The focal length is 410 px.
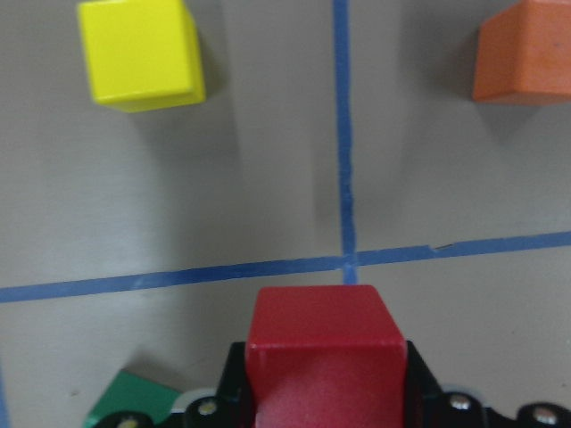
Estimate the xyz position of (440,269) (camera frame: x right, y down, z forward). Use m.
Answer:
(0.103, 0.037, 0.280)

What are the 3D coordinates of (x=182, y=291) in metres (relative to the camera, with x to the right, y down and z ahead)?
(-0.070, 0.050, 0.273)

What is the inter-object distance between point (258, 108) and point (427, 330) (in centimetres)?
18.8

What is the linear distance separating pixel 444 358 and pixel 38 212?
0.944 ft

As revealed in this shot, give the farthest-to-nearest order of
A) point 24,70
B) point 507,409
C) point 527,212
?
point 507,409
point 527,212
point 24,70

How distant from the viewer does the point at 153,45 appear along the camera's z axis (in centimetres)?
20.4

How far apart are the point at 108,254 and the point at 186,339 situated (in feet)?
0.249

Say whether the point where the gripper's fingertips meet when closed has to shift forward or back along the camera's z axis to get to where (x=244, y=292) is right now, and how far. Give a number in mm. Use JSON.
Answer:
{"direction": "forward", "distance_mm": 115}

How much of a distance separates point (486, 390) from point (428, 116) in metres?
0.199

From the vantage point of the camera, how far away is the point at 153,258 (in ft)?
0.882

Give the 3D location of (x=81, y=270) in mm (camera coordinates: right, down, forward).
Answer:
(-134, 36, 268)

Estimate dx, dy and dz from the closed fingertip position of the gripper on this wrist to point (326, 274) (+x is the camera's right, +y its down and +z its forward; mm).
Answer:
(14, -18, 116)

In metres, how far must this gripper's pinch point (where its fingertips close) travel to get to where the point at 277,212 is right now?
0.125

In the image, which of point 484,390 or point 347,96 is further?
point 484,390

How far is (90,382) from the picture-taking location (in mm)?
279

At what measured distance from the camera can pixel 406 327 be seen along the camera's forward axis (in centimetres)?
28.5

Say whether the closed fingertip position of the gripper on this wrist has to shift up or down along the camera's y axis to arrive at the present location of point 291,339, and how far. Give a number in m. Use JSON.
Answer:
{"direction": "up", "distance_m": 0.019}

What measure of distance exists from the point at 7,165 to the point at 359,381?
248mm

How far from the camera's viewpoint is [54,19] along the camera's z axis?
0.245m

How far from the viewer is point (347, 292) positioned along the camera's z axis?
160mm

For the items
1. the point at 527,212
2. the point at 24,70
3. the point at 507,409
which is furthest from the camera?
the point at 507,409

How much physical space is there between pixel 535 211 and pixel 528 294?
0.058m

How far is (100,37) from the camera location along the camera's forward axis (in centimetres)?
20.2

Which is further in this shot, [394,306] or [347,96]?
[394,306]

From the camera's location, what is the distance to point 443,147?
268 mm

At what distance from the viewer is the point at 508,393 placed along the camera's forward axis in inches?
11.69
